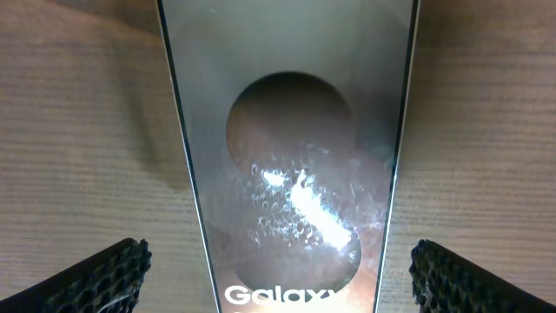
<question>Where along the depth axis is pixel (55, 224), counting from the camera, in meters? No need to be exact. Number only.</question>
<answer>0.13</answer>
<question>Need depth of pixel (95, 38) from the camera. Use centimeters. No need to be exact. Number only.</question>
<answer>9</answer>
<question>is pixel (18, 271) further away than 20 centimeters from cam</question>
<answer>No</answer>
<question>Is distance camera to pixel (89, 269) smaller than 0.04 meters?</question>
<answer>No</answer>
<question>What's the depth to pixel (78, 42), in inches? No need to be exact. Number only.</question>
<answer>4</answer>
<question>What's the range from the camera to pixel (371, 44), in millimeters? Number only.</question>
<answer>87</answer>
